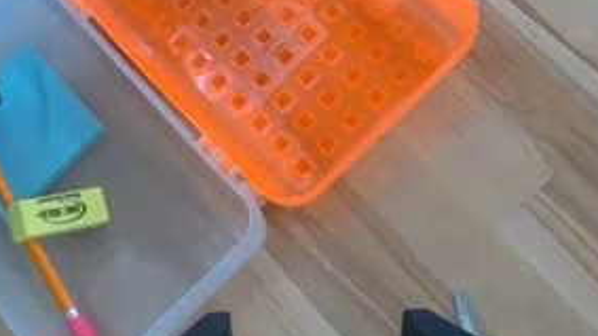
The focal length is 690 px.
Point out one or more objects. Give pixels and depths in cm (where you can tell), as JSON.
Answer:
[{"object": "clear box", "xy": [206, 252]}, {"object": "orange lid", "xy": [271, 20], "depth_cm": 38.0}]

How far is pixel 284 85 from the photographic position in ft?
1.208

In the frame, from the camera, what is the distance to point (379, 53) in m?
0.362

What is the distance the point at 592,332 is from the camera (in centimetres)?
30.8

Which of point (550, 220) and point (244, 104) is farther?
point (244, 104)

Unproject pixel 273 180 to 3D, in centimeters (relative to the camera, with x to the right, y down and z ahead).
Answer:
(-1.4, 0.7, 35.5)

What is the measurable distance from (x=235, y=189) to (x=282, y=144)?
0.110 ft

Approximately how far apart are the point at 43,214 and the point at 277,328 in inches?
5.39

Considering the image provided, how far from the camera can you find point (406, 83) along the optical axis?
0.355 meters

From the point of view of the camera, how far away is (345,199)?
347 millimetres

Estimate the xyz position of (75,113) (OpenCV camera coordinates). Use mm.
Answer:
(-124, -30, 376)

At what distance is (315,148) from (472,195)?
8.1 cm

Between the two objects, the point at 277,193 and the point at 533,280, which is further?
the point at 277,193

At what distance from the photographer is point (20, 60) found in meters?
0.393

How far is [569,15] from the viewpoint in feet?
1.153

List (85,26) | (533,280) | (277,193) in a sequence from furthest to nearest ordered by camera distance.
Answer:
(85,26)
(277,193)
(533,280)

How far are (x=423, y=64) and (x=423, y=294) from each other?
11.6 cm

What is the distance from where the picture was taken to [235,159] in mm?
357
